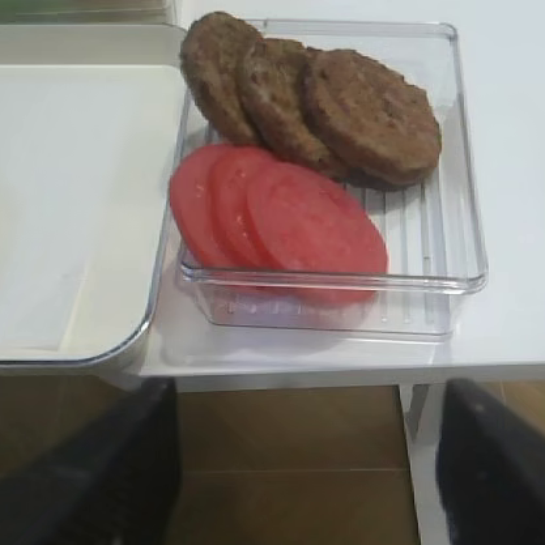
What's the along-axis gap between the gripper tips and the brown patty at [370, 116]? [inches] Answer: 9.9in.
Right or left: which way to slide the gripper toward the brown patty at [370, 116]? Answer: Right.
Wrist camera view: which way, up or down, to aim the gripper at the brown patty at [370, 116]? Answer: Up.
